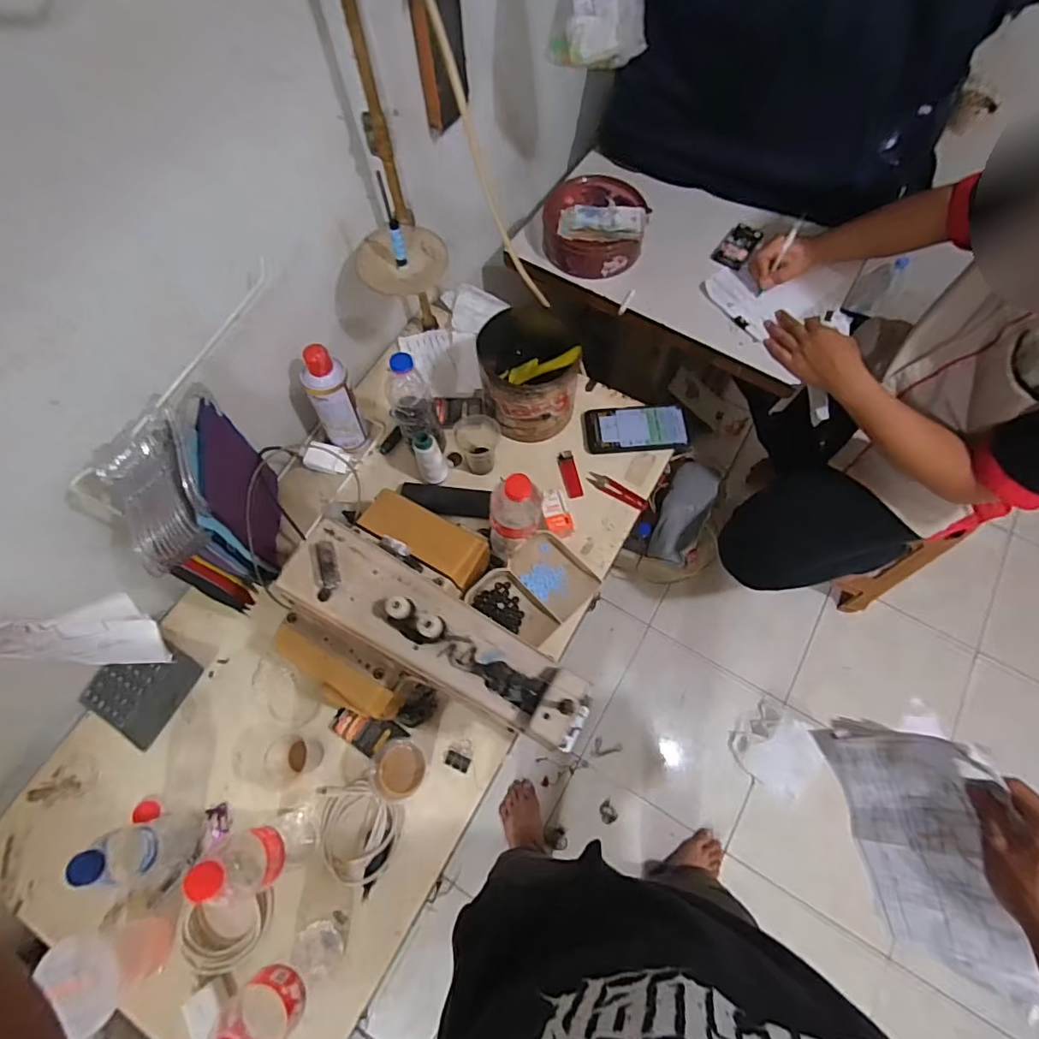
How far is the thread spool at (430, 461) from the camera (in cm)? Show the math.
Edge pixels: (420, 432), (439, 484)
True size across the view ≈ 8.5 cm
Apparent size = sqrt((439 - 420)^2 + (484 - 432)^2) = 55 px
Focal length ≈ 540 px
Depth = focal length * true size / apparent size = 540 * 8.5 / 55 = 83.5 cm
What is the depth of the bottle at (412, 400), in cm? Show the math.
Edge pixels: (394, 353), (444, 448)
True size across the view ≈ 16.2 cm
Apparent size = sqrt((444 - 394)^2 + (448 - 353)^2) = 107 px
Depth = focal length * true size / apparent size = 540 * 16.2 / 107 = 81.8 cm
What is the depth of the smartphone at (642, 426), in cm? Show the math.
Edge pixels: (583, 432), (687, 427)
True size across the view ≈ 17.4 cm
Apparent size = sqrt((687 - 583)^2 + (432 - 427)^2) = 104 px
Depth = focal length * true size / apparent size = 540 * 17.4 / 104 = 90.3 cm
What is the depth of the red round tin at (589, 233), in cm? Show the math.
Edge pixels: (541, 212), (650, 212)
True size across the view ≈ 20.5 cm
Apparent size = 650 - 541 = 109 px
Depth = focal length * true size / apparent size = 540 * 20.5 / 109 = 101.6 cm
